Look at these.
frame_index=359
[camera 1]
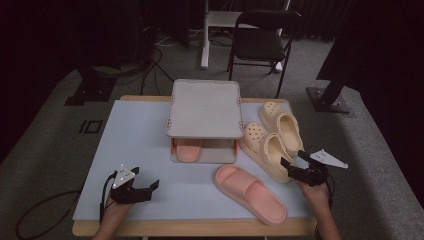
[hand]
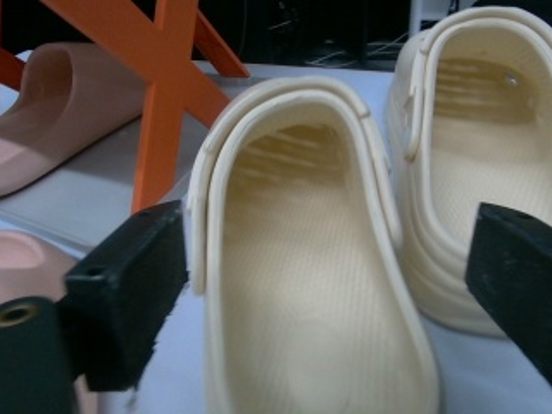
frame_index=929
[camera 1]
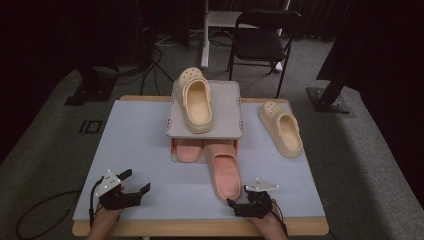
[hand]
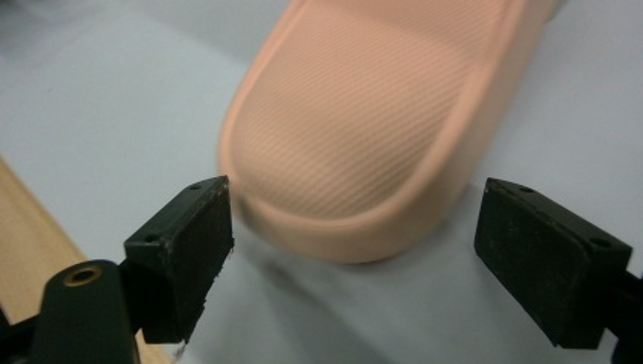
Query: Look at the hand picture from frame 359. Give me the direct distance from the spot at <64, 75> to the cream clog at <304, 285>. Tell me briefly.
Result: About 0.344 meters apart.
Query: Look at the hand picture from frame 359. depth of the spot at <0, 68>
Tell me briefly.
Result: It's about 0.373 meters away.
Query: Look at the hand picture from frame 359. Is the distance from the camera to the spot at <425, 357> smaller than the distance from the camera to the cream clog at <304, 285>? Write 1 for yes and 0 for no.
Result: 1
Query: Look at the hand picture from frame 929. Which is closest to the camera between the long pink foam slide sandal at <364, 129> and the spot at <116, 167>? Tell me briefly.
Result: The nearer one is the long pink foam slide sandal at <364, 129>.
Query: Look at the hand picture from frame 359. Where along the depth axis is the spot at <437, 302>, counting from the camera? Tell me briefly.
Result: I'd estimate 0.166 meters.
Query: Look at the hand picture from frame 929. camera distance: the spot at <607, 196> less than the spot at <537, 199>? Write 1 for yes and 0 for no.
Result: 0
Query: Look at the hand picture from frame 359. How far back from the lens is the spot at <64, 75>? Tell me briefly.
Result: It's roughly 0.377 meters from the lens.
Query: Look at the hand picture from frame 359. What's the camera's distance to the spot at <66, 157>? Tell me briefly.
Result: About 0.344 meters from the camera.
